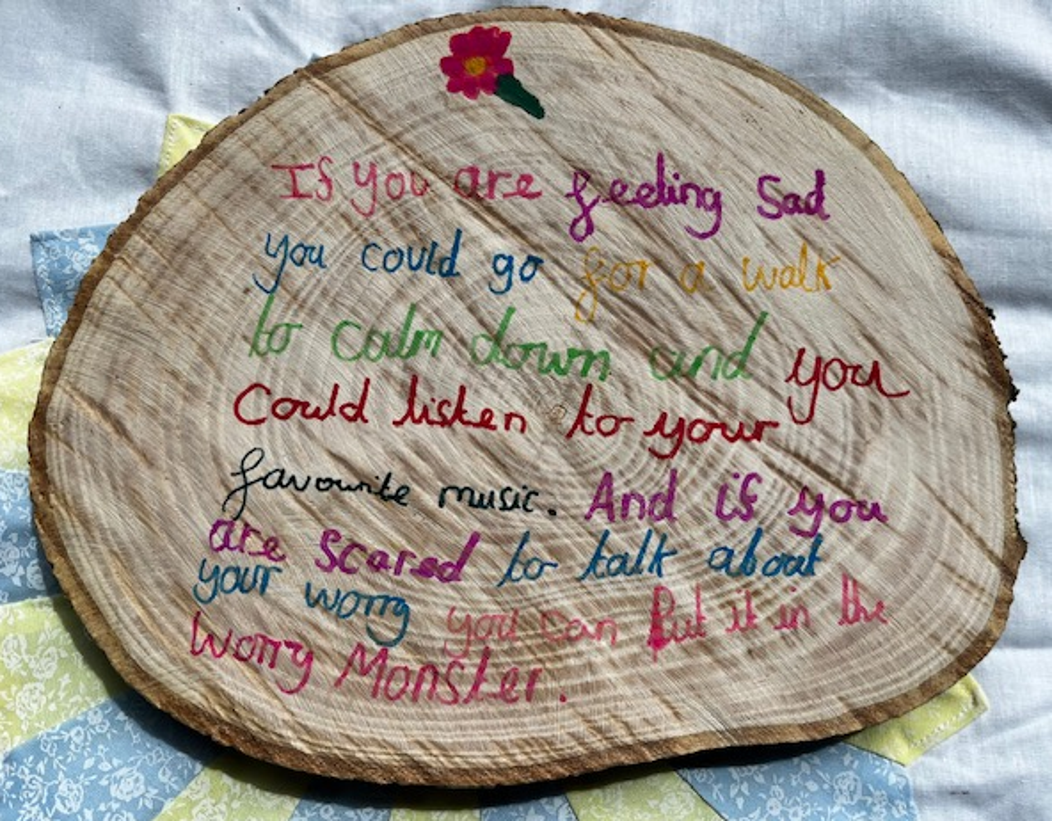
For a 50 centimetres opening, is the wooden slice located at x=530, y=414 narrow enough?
yes
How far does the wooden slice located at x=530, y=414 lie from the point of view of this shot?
approximately 22 inches
